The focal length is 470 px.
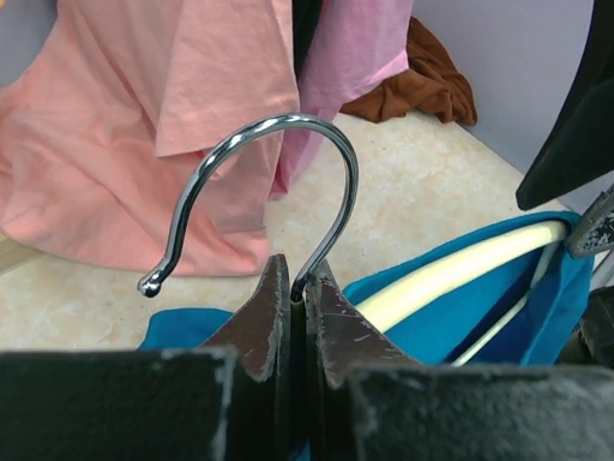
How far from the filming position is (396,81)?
0.77m

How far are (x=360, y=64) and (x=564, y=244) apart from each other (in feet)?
0.99

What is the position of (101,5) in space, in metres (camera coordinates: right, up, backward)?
(-0.219, 0.240, -0.482)

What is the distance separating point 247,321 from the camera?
0.09 metres

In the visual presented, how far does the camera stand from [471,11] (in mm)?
769

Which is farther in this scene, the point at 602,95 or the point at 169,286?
the point at 169,286

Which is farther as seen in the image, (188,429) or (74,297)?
(74,297)

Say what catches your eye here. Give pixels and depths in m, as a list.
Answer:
- shirt [511,340]: 0.234 m

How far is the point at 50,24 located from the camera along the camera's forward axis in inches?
25.72

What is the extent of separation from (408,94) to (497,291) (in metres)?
0.62

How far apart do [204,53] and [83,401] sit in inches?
12.31

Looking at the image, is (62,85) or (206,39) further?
(62,85)

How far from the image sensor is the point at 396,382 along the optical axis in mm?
33

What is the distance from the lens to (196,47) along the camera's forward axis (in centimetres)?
30.9

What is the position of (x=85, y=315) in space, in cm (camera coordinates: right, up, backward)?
(-24.0, -9.2, -50.7)

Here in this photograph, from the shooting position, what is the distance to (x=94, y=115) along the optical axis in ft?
1.89

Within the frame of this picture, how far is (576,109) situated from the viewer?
22.4 centimetres

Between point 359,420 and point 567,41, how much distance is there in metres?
0.81
